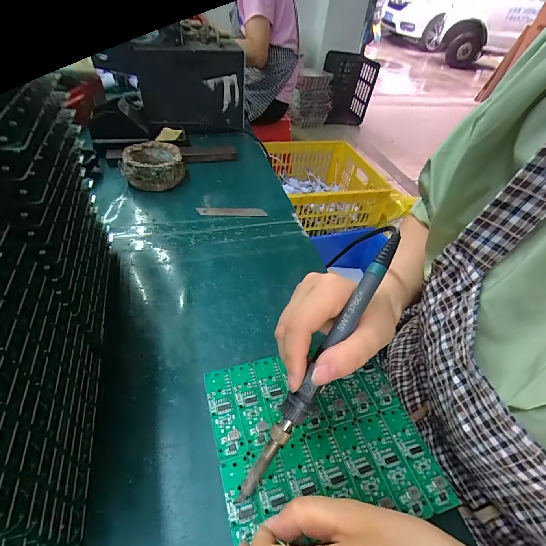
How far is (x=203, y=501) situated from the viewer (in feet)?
0.67

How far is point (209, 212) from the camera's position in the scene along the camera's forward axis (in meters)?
0.43

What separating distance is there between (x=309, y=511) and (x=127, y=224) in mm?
364

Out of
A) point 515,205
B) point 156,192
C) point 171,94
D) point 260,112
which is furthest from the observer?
point 260,112

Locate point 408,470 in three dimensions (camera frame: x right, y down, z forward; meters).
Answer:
(0.096, 0.141, 0.216)

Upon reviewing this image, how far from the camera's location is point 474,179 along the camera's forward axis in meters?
0.22

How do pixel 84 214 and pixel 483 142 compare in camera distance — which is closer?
pixel 483 142

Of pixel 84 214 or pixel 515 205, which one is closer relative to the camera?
pixel 515 205

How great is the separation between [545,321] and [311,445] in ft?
0.55

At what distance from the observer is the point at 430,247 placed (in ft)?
0.90

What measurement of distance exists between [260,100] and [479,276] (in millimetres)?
1297

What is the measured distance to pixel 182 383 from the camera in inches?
10.15

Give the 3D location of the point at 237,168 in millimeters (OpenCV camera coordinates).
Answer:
(-60, -177, 520)

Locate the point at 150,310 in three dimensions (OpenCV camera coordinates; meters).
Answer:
(-0.125, 0.038, 0.305)

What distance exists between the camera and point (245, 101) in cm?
118.3

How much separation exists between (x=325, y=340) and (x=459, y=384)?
0.287 ft

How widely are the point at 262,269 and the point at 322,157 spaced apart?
1322mm

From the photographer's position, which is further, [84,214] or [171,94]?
[171,94]

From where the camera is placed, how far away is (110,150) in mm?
483

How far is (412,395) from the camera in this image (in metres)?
0.33

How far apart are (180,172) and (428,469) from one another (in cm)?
45.3

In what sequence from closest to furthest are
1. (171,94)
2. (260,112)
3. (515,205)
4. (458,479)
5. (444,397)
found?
(515,205), (444,397), (458,479), (171,94), (260,112)

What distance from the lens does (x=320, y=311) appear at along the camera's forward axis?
19.7 centimetres
